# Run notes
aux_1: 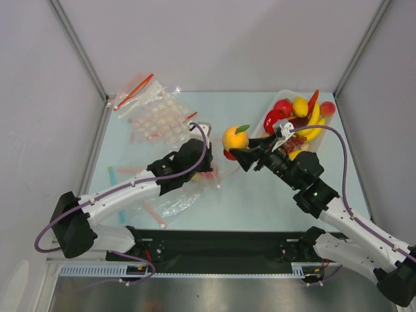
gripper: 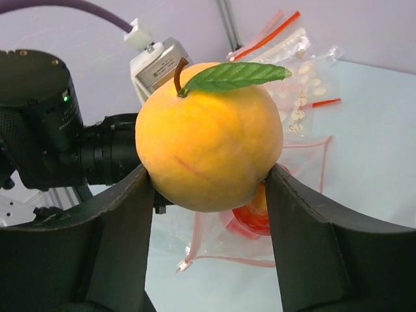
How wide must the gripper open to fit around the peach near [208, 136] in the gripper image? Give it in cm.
roughly 7.5 cm
